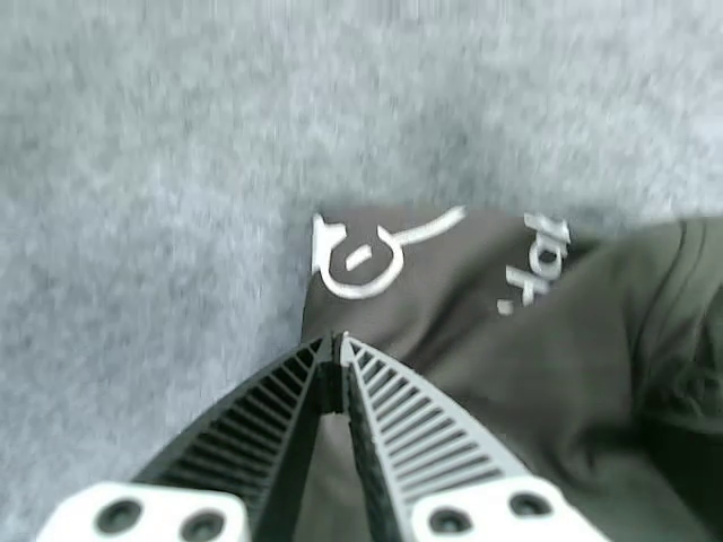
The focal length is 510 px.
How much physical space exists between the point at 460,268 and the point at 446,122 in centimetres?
9.7

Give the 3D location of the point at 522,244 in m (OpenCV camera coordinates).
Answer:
(0.057, -0.007, 0.174)

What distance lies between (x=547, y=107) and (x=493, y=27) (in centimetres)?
4.9

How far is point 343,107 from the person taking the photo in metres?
0.235

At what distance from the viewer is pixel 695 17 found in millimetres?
232

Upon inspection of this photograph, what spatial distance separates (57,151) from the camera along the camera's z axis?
204 mm

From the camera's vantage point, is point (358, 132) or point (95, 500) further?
point (358, 132)

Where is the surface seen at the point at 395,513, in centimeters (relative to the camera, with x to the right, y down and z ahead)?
(0.6, 3.5, 7.3)

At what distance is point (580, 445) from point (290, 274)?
0.392 feet

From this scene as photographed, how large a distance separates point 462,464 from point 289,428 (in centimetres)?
3.1

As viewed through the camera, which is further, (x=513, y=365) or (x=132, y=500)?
(x=513, y=365)

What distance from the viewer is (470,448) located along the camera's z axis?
0.085m

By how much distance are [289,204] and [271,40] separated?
0.274 feet

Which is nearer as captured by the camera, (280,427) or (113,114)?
(280,427)

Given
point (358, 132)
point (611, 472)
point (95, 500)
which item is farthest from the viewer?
point (358, 132)

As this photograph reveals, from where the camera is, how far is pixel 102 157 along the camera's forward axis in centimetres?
20.8

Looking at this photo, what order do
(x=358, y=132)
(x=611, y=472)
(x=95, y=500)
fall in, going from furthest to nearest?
(x=358, y=132) → (x=611, y=472) → (x=95, y=500)

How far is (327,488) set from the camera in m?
0.150

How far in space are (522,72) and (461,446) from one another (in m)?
0.215

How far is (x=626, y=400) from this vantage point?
0.552 feet

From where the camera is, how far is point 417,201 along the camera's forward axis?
0.225 meters

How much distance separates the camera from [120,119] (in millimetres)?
214

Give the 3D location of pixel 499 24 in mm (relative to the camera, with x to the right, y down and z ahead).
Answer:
(72, -119, 254)
